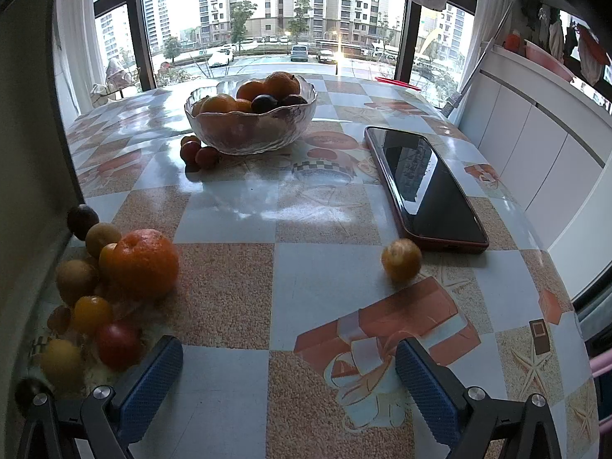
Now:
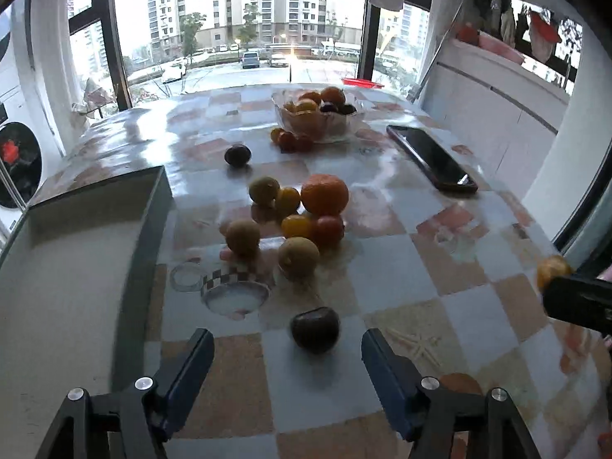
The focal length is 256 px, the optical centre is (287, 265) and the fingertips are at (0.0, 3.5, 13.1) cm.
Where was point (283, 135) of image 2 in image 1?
[188, 145]
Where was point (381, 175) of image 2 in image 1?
[297, 209]
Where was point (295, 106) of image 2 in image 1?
[202, 106]
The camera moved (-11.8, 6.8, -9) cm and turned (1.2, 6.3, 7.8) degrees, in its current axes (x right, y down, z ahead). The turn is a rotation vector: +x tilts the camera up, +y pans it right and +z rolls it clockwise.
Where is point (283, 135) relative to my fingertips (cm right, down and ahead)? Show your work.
In image 1: (188, 145)
Lens distortion: too large to triangulate
Depth ≈ 27.6 cm
Right of the camera ≈ -0.5 cm
Down from the camera ≈ -15.4 cm
Offset = (right, down, depth) − fingertips = (-0.5, -15.4, 27.6) − (0.0, 3.5, 13.1) = (-0.5, -18.9, 14.5) cm
Between the fingers? no
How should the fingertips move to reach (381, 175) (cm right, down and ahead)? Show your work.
In image 1: (297, 209)
Lens distortion: too large to triangulate
Depth ≈ 25.6 cm
Right of the camera ≈ 10.4 cm
Down from the camera ≈ -9.8 cm
Offset = (right, down, depth) − fingertips = (10.4, -9.8, 25.6) − (0.0, 3.5, 13.1) = (10.4, -13.3, 12.5) cm
Between the fingers? no
